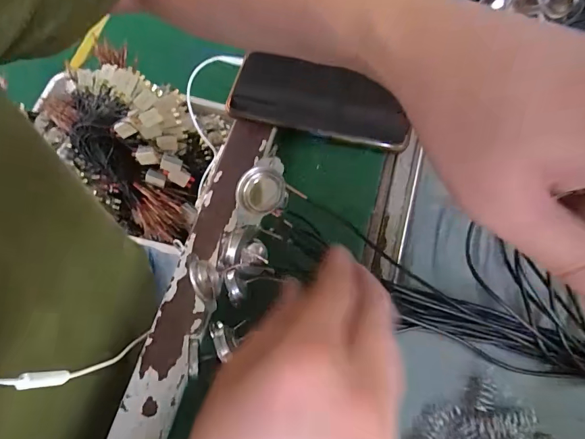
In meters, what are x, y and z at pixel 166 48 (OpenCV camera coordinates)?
(-0.320, -0.433, 0.960)

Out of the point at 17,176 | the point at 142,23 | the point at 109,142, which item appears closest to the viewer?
the point at 17,176

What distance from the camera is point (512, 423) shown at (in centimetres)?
22.1

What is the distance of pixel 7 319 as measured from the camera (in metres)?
0.215

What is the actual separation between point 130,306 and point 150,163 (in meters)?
0.461

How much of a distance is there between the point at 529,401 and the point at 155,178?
688 mm

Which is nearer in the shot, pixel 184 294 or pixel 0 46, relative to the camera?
pixel 0 46

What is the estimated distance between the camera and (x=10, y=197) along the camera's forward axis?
8.49 inches

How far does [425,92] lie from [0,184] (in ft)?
0.736

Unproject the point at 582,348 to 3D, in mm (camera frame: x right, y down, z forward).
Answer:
(172, 76, 224)

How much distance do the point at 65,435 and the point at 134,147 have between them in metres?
0.573

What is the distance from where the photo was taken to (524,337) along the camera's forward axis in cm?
23.3

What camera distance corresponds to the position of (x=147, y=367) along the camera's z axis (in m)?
0.276

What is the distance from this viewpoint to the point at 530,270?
24.1cm

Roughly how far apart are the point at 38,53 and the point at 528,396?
38.0 cm

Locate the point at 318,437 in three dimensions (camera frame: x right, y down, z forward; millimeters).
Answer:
(9, 78, 135)

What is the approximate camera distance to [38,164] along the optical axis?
0.233m

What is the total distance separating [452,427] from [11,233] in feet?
0.921

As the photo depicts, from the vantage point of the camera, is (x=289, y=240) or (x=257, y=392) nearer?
(x=257, y=392)

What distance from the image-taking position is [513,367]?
23.9 cm

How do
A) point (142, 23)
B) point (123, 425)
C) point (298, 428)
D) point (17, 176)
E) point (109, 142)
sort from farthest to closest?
point (142, 23) → point (109, 142) → point (123, 425) → point (17, 176) → point (298, 428)

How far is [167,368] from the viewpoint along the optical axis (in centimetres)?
27.4
